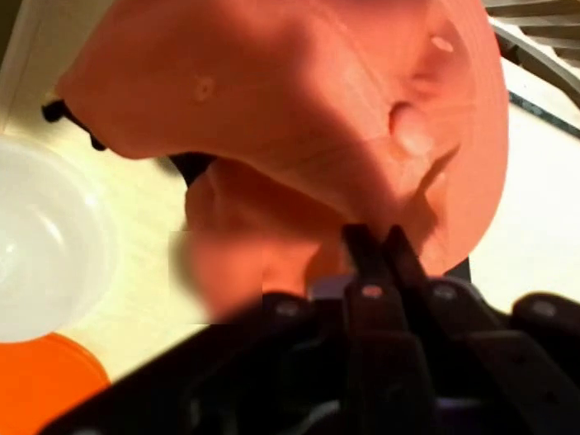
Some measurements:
- Is the spot at pixel (300, 74) further back in the scene than the spot at pixel (5, 303)?
- no
- Estimate how far from the lens the cap located at (273, 57) is. No need to be exact. Reply in plain English.
- The distance from the camera to the cap located at (273, 57) is 16 cm.
- Of the spot at pixel (8, 385) and the spot at pixel (324, 251), which is a longer way from the camera? Reply in plain English.
- As for the spot at pixel (8, 385) and the spot at pixel (324, 251), the farther away is the spot at pixel (8, 385).
- Give me the depth of the spot at pixel (311, 125). No need to be exact. Reply in plain English.
- The picture puts the spot at pixel (311, 125) at a depth of 16 cm.
- What depth does the camera see the spot at pixel (242, 31) at? No need to be exact. Reply in plain English.
- The camera depth at the spot at pixel (242, 31) is 16 cm.
- distance from the cap located at (273, 57) to the spot at pixel (5, 303)? No need to be exact. Reply in plain English.
- The spot at pixel (5, 303) lies at a distance from the cap located at (273, 57) of about 46 cm.
- I want to know how far the spot at pixel (501, 272) is from the spot at pixel (300, 74). No need to be exact. Reply in plain English.
- Measured in 3D, the distance from the spot at pixel (501, 272) to the spot at pixel (300, 74) is 45 cm.
- I want to know how far the spot at pixel (501, 272) is from the camera. No need to be exact. Reply in plain English.
- The camera sees the spot at pixel (501, 272) at a depth of 56 cm.
